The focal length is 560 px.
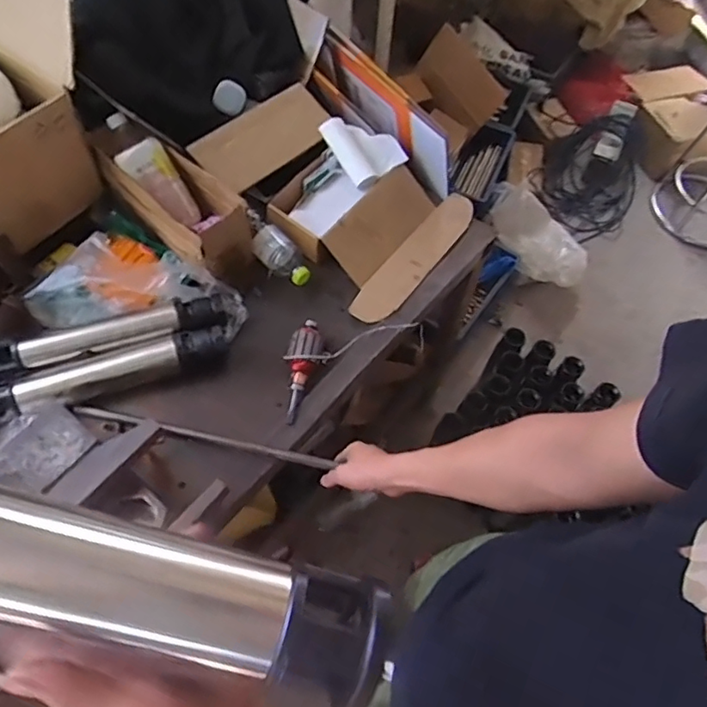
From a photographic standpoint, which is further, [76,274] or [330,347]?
[330,347]

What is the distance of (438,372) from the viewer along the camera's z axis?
5.311 feet

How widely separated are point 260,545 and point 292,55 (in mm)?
1101

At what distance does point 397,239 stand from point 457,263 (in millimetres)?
125

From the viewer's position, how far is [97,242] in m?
0.875

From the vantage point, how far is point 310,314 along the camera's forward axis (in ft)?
3.305

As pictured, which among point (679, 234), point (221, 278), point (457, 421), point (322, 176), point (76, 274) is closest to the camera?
point (76, 274)

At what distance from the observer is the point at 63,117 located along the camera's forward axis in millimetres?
865

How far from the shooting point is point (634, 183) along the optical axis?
2358 millimetres

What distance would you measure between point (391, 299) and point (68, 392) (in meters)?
0.552

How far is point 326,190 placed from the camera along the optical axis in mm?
1072

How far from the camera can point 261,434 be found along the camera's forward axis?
2.870 feet

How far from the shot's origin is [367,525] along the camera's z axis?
4.954 feet

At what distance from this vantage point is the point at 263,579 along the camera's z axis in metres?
0.315

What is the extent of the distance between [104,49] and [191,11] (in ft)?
0.612

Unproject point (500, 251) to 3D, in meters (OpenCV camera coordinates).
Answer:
(0.489, -0.340, 1.883)

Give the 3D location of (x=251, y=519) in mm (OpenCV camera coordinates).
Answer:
(-245, 397, 1355)

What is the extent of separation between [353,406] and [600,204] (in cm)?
153.0

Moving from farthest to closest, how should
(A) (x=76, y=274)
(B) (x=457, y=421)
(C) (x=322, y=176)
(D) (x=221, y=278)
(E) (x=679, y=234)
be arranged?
(E) (x=679, y=234), (B) (x=457, y=421), (C) (x=322, y=176), (D) (x=221, y=278), (A) (x=76, y=274)

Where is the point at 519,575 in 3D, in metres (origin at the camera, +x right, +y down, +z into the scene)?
(0.138, 0.184, 0.468)

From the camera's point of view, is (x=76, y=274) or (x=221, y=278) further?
(x=221, y=278)

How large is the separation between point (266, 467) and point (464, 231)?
0.615 meters

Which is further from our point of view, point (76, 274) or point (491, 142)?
point (491, 142)
